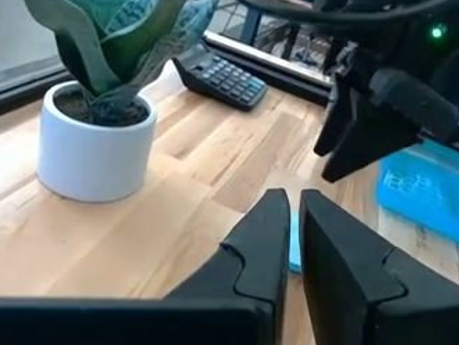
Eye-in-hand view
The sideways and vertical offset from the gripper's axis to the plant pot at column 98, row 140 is 14.4 centimetres to the left and 7.4 centimetres down.
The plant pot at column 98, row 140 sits 29.5 centimetres from the gripper's fingertips.
